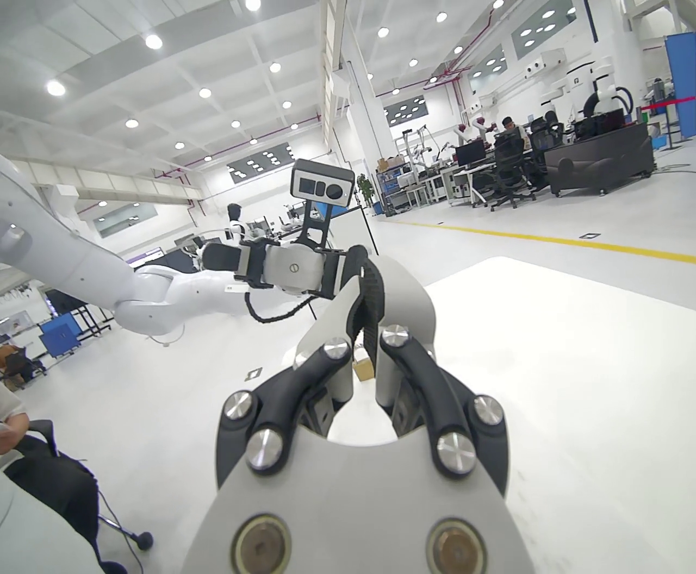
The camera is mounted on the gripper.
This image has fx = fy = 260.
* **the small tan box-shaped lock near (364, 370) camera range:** 0.42 m
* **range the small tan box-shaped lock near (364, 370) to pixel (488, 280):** 0.35 m
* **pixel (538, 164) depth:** 3.53 m
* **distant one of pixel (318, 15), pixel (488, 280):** pixel (318, 15)
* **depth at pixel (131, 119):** 4.10 m
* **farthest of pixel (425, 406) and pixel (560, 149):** pixel (560, 149)
